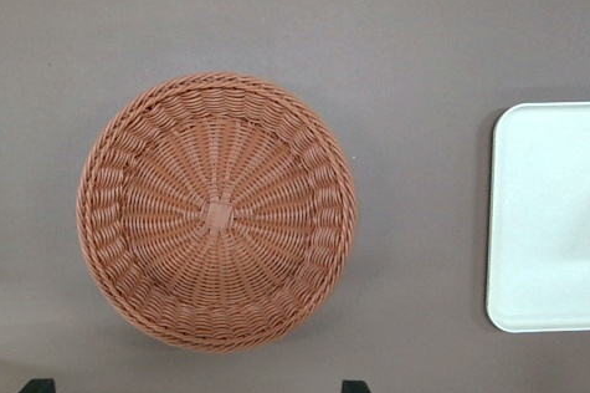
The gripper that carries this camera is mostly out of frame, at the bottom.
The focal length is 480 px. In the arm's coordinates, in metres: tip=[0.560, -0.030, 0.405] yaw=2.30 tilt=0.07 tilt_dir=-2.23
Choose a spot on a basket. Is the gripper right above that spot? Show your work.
Basket: at (217, 210)
Where the gripper would land: (230, 245)
Offset right in the picture ≈ -0.014 m
Offset up in the picture ≈ 0.040 m
Picture right, in the arm's axes = (cos(yaw), sin(yaw)) = (cos(2.30), sin(2.30)) = (-0.666, 0.746)
Picture up, in the arm's axes = (-sin(yaw), cos(yaw)) = (-0.746, -0.666)
Move = offset right × picture right + offset up × picture up = -0.014 × (-0.666, 0.746) + 0.040 × (-0.746, -0.666) = (-0.021, -0.037) m
New position = tip + move = (0.560, -0.030) + (-0.021, -0.037) = (0.539, -0.067) m
Length of the move = √((-0.021)² + (-0.037)²) = 0.043 m
Lined up (within 0.02 m)? 0.043 ≥ 0.02, so no
